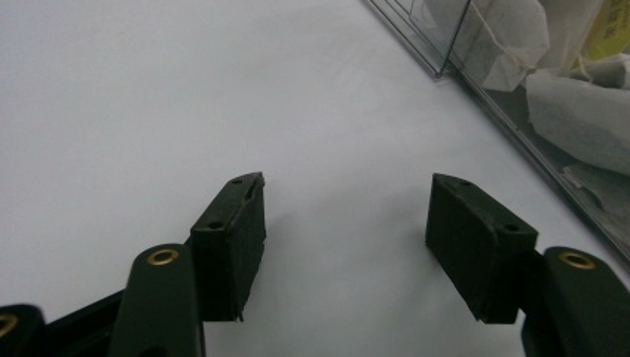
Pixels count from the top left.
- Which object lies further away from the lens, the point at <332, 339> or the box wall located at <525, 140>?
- The box wall located at <525, 140> is the farther one.
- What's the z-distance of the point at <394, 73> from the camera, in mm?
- 151 millimeters or so.
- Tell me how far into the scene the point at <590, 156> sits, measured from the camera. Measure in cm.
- It's about 10.1 centimeters away.
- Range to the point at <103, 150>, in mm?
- 132 millimeters from the camera.
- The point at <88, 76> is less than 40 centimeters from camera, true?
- Yep.
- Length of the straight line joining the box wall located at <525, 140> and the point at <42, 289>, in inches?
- Roughly 7.0 inches.
